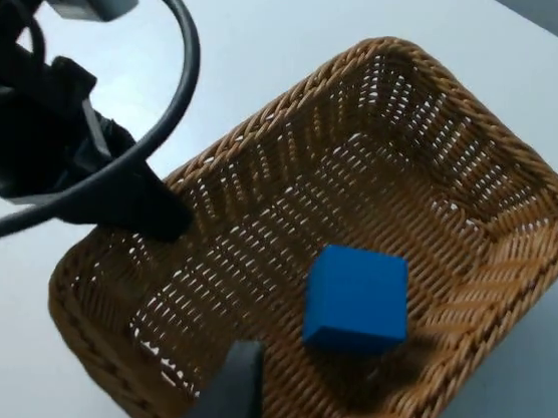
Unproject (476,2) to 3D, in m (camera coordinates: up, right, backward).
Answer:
(0.207, 0.198, -0.621)

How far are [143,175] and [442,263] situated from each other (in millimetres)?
242

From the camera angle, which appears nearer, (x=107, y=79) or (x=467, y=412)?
(x=467, y=412)

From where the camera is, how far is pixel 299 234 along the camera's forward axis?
0.454 meters

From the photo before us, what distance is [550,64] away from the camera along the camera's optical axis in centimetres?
57.1

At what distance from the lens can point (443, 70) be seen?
0.430m

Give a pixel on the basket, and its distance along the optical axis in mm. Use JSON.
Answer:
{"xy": [498, 204], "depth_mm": 436}

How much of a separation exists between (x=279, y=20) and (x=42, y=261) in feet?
1.065

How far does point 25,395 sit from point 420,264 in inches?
11.39

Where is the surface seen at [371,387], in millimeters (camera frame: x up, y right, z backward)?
(-112, 58, -382)

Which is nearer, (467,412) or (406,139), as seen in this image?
(467,412)

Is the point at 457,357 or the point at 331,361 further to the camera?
the point at 331,361

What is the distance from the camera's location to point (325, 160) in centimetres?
48.7

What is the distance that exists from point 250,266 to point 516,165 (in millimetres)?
193

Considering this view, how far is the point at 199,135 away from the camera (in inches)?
21.25

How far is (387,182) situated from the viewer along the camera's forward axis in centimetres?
48.0

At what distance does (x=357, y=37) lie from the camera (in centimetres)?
60.0

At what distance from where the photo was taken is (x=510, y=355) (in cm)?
42.2
